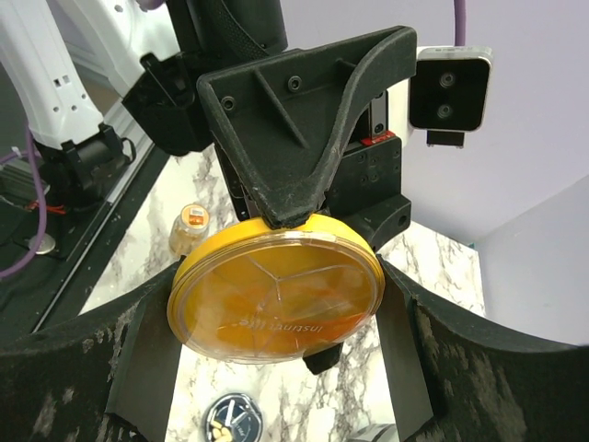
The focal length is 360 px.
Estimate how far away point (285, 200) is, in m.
0.105
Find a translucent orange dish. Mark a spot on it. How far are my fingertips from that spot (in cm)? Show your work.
Where the fingertips would meet: at (282, 270), depth ≈ 14.9 cm
Translucent orange dish: at (262, 295), depth ≈ 11.6 cm
Forward = object depth − fingertip depth = 11.6 − 14.9 = -3.3 cm
Right of the fingertips ≈ -0.5 cm
Down from the fingertips ≈ 0.3 cm
Total distance = √(forward² + right² + down²) = √((-3.3)² + (-0.5)² + 0.3²) = 3.4 cm
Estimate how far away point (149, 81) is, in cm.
25.7
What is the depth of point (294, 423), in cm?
50.1
